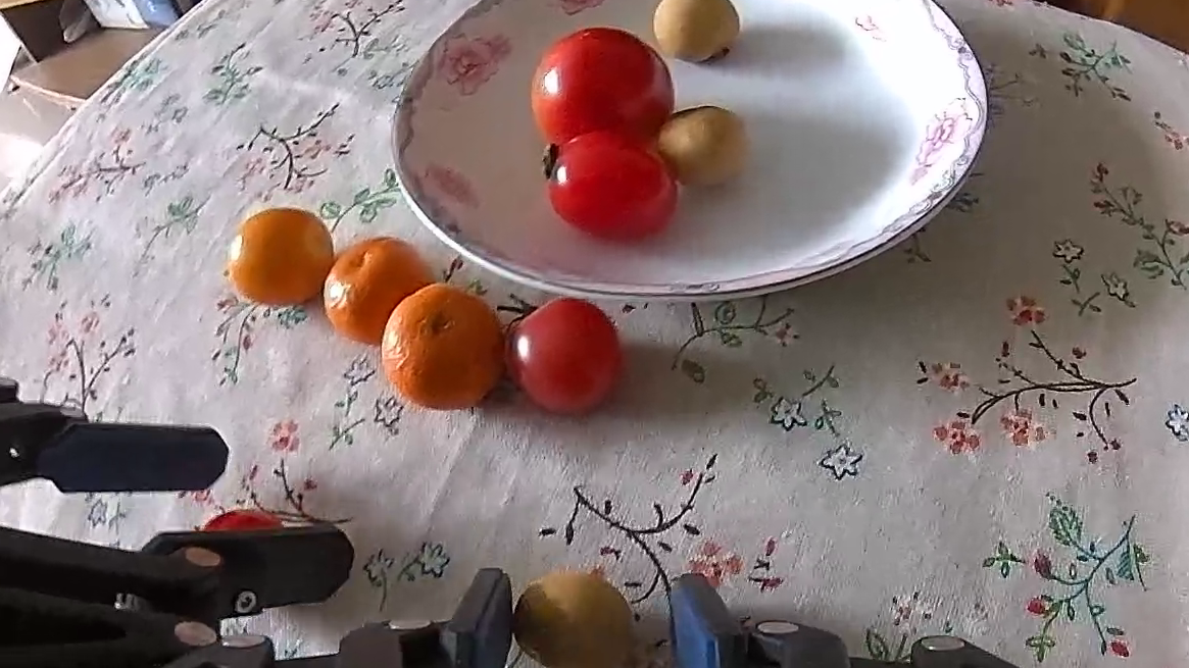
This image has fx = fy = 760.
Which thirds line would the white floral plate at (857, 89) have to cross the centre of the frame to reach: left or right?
Left.

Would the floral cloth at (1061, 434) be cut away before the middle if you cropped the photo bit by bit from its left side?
No.

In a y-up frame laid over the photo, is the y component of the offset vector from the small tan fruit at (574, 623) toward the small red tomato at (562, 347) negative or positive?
Positive.

